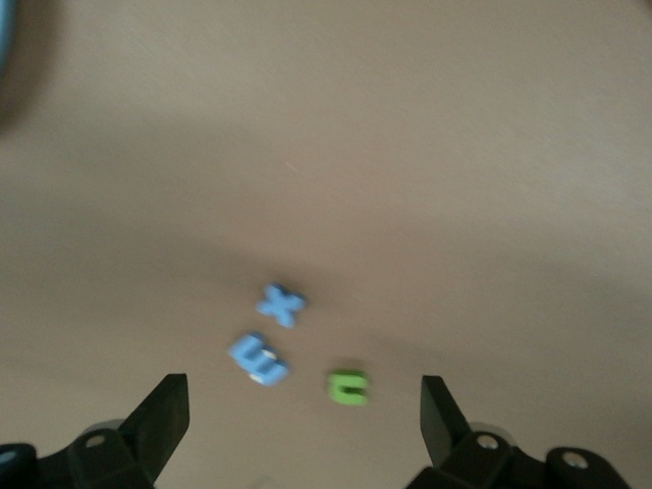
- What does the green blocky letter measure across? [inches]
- 1.1in
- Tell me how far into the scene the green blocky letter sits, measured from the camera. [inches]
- 11.2in
